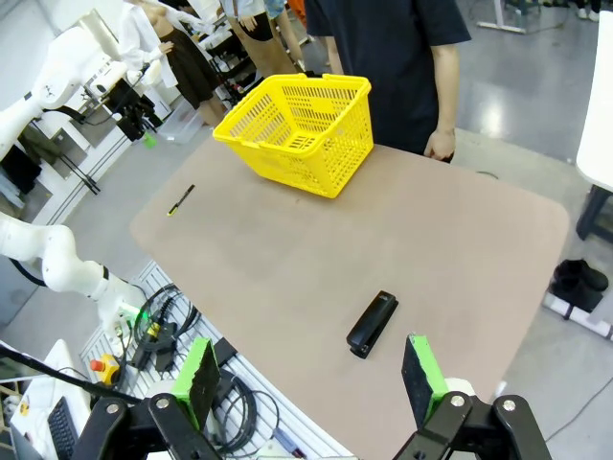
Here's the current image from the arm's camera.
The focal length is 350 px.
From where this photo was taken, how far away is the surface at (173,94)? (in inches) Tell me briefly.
The range from the camera to the surface at (173,94) is 167.6 in.
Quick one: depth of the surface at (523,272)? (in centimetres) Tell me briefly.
From where the picture was taken, the surface at (523,272) is about 53.0 cm away.
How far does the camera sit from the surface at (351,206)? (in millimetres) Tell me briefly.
The distance from the camera to the surface at (351,206) is 772 mm.
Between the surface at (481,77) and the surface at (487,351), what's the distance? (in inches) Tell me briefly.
The straight-line distance between the surface at (481,77) and the surface at (487,351) is 99.2 in.
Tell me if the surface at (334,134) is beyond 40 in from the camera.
No.
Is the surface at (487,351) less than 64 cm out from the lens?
Yes.
